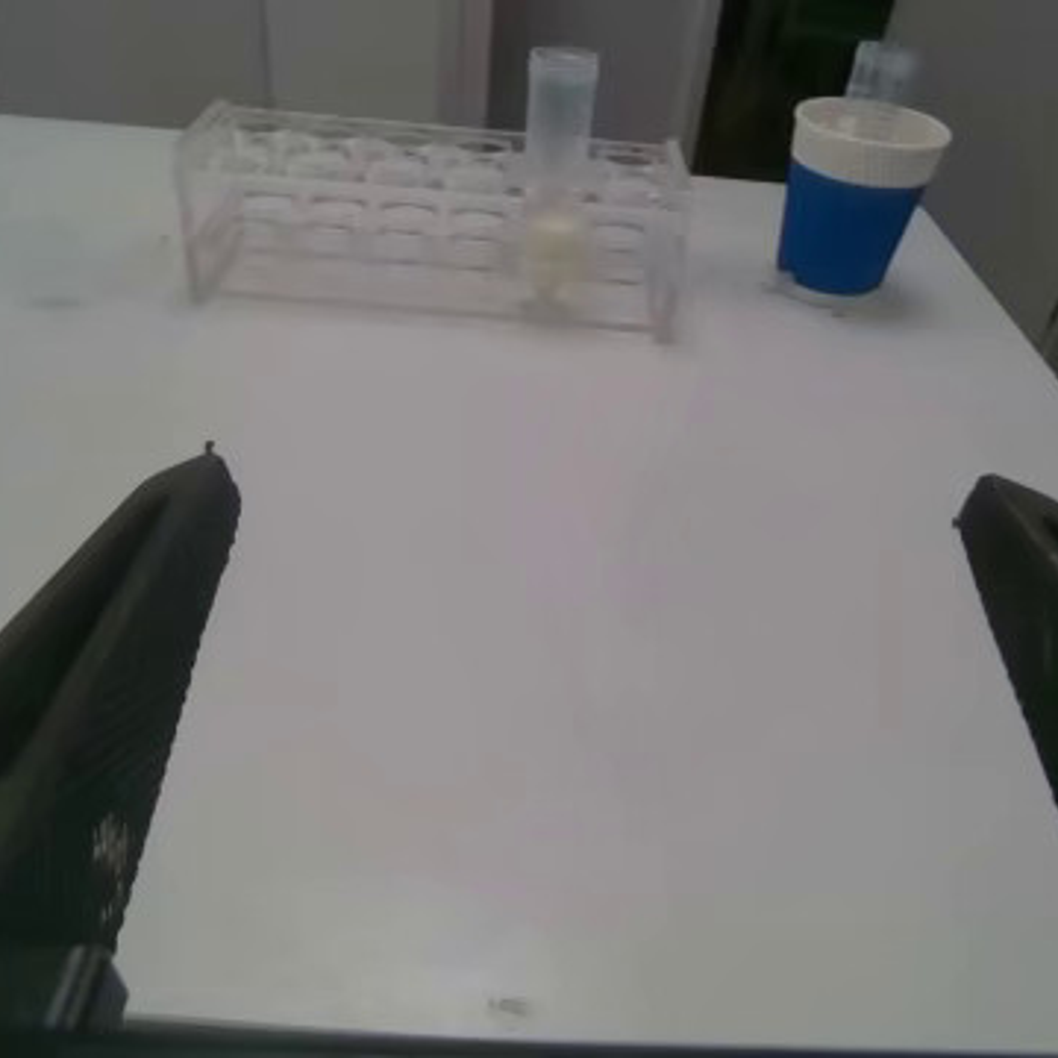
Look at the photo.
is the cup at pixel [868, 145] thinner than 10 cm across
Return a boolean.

true

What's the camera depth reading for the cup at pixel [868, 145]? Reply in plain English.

The distance between the camera and the cup at pixel [868, 145] comes out to 45.4 cm.

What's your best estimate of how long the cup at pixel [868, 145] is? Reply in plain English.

A ruler laid along the cup at pixel [868, 145] would read about 9.7 cm.

